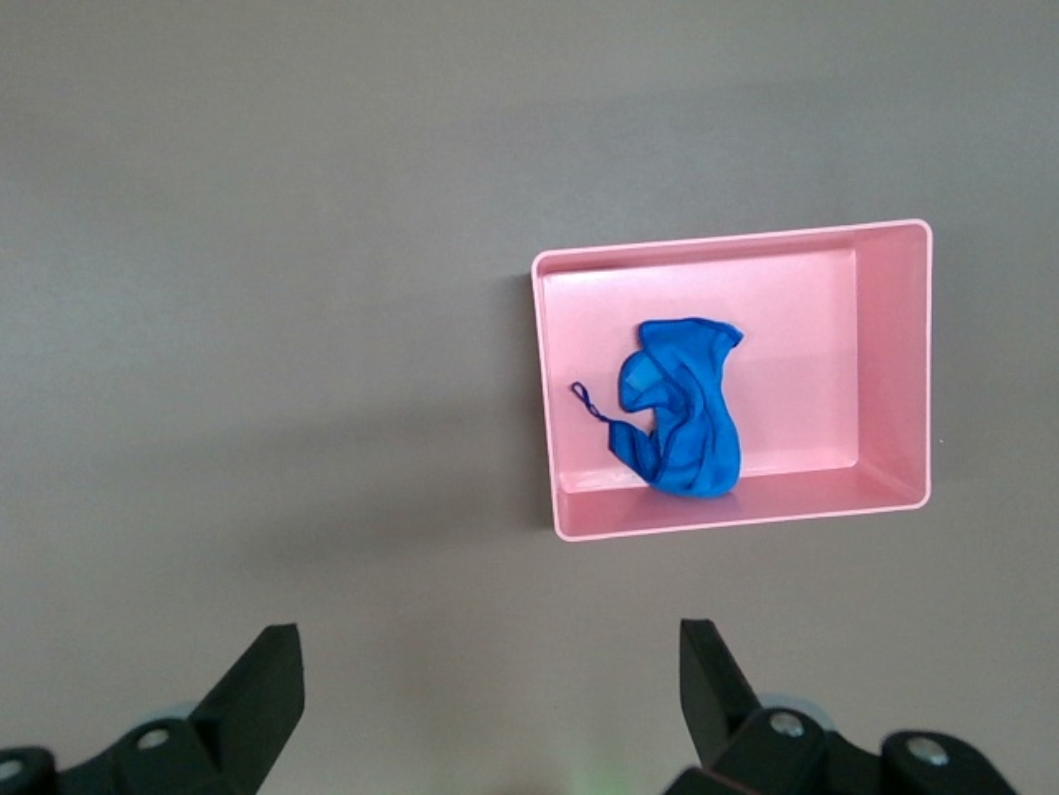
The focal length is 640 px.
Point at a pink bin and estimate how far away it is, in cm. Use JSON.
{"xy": [829, 371], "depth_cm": 62.3}
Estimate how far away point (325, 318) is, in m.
0.613
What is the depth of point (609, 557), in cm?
65.3
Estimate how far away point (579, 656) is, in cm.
67.0
